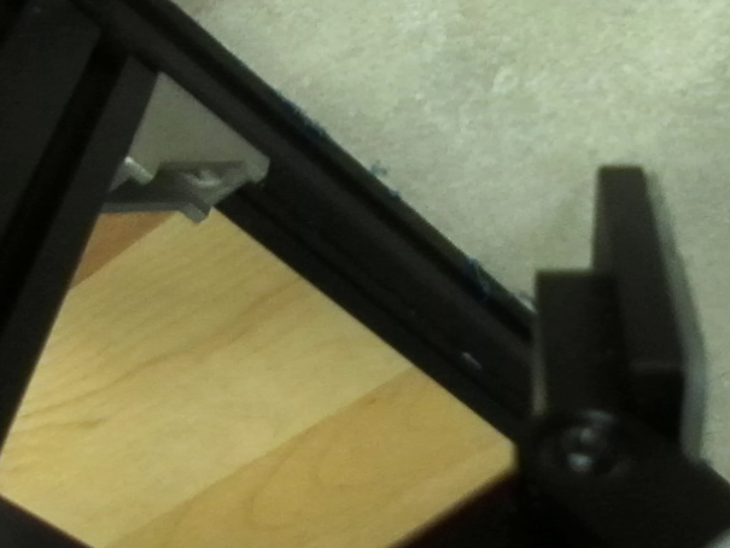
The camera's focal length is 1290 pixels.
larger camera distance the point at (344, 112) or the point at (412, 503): point at (412, 503)
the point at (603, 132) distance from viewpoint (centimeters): 26.7
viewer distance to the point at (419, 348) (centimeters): 29.0
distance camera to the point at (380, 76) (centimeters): 26.3
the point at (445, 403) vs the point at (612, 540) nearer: point at (612, 540)
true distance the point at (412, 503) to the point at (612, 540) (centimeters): 26.7
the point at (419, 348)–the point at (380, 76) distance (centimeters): 6.4
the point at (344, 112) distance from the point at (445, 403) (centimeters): 9.5
